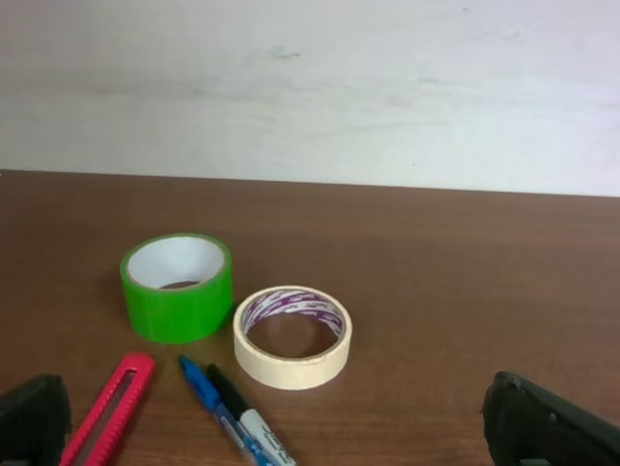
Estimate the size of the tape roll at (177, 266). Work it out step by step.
True size ≈ 8.2 cm
Edges: (124, 291), (231, 286)
Apparent size = √((231 - 124)² + (291 - 286)²) = 107 px
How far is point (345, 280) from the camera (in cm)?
41.5
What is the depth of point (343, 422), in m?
0.278
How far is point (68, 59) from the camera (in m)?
0.567
